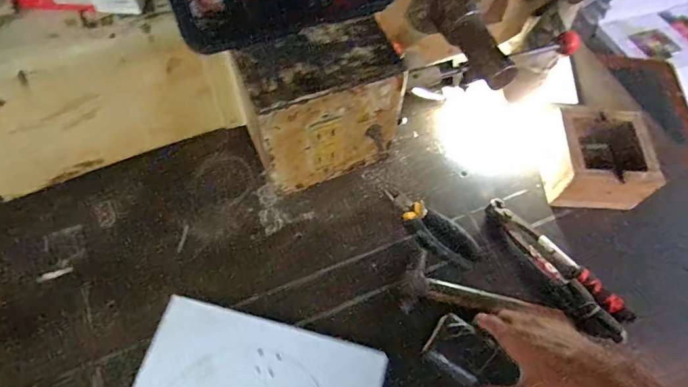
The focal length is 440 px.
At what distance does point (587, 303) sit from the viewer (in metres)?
0.530

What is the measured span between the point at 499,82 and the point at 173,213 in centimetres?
44.7

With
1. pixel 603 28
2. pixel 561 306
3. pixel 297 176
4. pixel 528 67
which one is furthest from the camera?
pixel 603 28

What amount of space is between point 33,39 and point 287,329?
0.375m

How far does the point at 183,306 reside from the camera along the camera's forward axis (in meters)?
0.529

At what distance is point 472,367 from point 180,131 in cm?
40.3

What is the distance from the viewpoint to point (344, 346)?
0.513 metres

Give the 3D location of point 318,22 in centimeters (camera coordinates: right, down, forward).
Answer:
(-2.0, -13.4, 34.3)

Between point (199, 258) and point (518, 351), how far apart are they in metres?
0.407

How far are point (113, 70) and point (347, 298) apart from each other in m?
0.389

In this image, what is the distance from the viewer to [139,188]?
60.3cm

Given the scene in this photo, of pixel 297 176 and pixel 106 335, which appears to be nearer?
pixel 297 176

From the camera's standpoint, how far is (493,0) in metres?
0.474

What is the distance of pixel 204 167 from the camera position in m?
0.610

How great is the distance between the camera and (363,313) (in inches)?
23.13

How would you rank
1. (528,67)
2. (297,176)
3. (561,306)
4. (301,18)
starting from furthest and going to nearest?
(528,67), (561,306), (297,176), (301,18)

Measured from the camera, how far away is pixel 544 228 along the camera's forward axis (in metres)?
0.605

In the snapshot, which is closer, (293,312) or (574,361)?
(574,361)

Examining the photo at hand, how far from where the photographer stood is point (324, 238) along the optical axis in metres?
0.608

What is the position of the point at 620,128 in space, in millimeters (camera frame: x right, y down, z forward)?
(396, -93, 627)

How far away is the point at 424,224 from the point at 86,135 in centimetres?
40.6

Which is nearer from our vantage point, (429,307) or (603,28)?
(429,307)

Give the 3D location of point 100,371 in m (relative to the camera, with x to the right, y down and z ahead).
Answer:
(-0.279, 0.204, 0.514)
